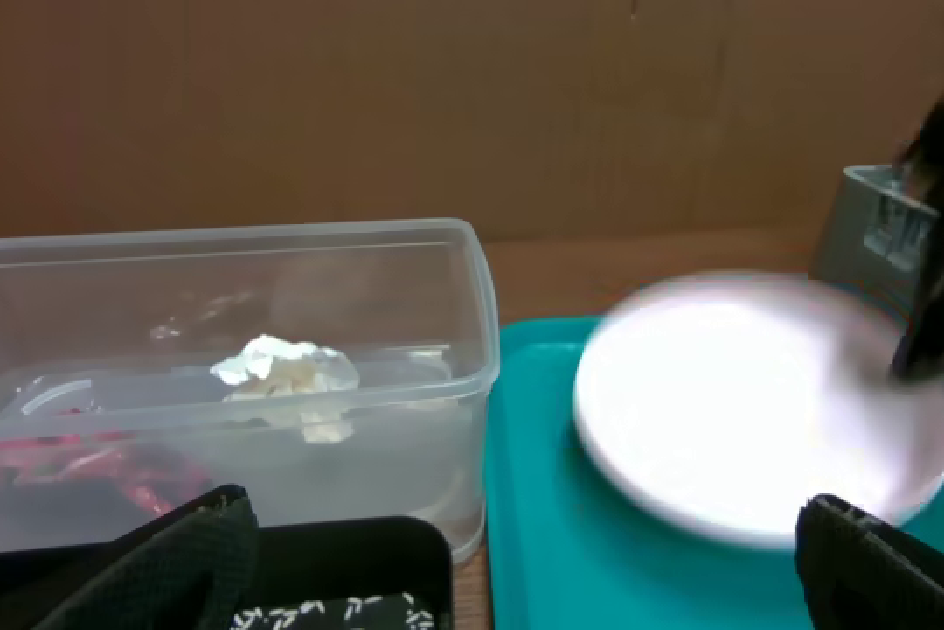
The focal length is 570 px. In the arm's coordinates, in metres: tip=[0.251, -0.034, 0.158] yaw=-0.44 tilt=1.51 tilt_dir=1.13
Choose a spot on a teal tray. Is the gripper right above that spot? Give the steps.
Teal tray: at (595, 567)
Going straight down, the gripper lands: below the image
Offset right in the image ≈ 0.036 m
Offset up in the image ≈ 0.112 m
Image right, in the arm's axes = (cos(yaw), sin(yaw)) = (cos(-0.44), sin(-0.44)) = (0.905, -0.426)
Image up, in the arm's axes = (-sin(yaw), cos(yaw)) = (0.426, 0.905)
Move = offset right * image right + offset up * image up = 0.036 * (0.905, -0.426) + 0.112 * (0.426, 0.905) = (0.080, 0.086) m
Target = tip + move = (0.251, -0.034) + (0.080, 0.086) = (0.331, 0.052) m
Length of the move = sqrt(0.080^2 + 0.086^2) = 0.117 m
Lined up (within 0.02 m)? 0.117 >= 0.02, so no
